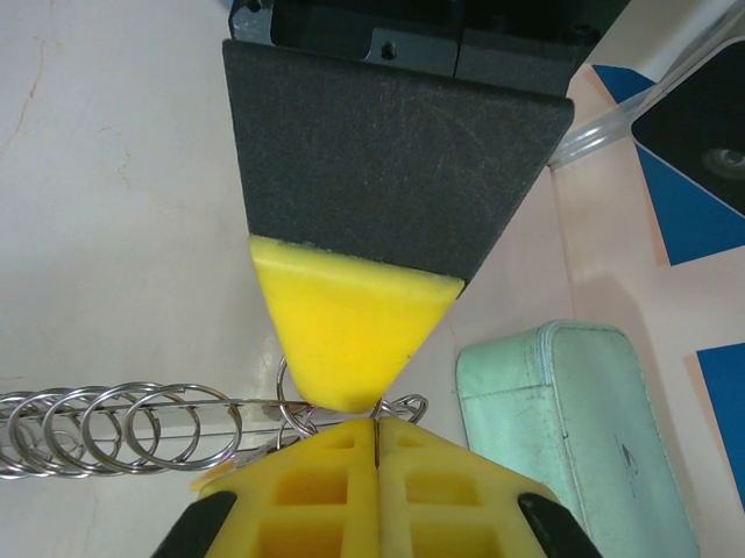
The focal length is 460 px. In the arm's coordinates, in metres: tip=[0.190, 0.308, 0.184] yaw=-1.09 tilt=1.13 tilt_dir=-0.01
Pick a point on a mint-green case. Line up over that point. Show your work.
Mint-green case: at (554, 401)
Spot straight below the gripper: (104, 471)
Gap right in the picture ~ 0.277 m
Gap up in the picture ~ 0.061 m
Picture right, in the arm's axes = (cos(yaw), sin(yaw)) = (cos(-1.09), sin(-1.09)) = (0.462, -0.887)
Picture up, in the arm's axes = (-sin(yaw), cos(yaw)) = (0.887, 0.462)
Move = gap right * picture right + gap up * picture up = 0.277 * (0.462, -0.887) + 0.061 * (0.887, 0.462) = (0.182, -0.218) m
Target = tip + move = (0.190, 0.308) + (0.182, -0.218) = (0.372, 0.090) m
Distance to move = sqrt(0.182**2 + (-0.218)**2) = 0.284 m
Lined up to begin with (within 0.02 m)? 0.284 >= 0.02, so no
